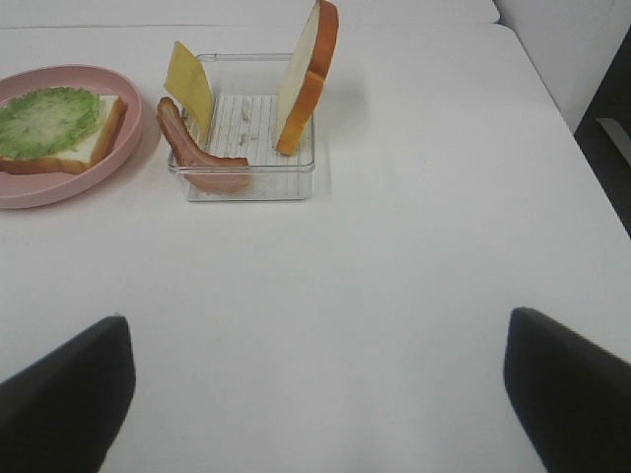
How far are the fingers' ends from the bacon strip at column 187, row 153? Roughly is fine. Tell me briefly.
From the fingertips, the distance to the bacon strip at column 187, row 153 comes to 365mm.
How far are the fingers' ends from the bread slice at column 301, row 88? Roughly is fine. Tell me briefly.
From the fingertips, the distance to the bread slice at column 301, row 88 comes to 363mm.
